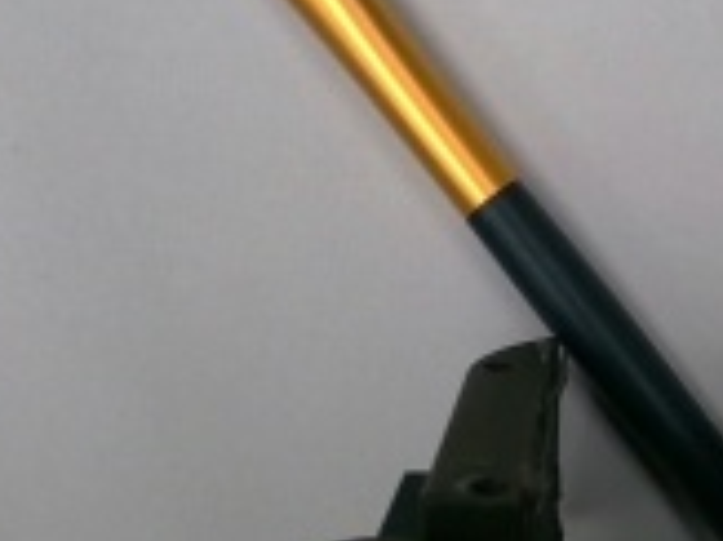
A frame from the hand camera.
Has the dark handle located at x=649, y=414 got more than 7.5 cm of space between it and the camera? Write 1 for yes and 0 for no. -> 1
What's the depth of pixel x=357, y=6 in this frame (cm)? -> 11.1 cm.
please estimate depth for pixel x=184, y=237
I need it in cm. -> 12.0 cm.
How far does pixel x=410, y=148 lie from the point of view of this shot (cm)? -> 11.1 cm.
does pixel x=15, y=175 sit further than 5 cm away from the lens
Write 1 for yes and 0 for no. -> 1
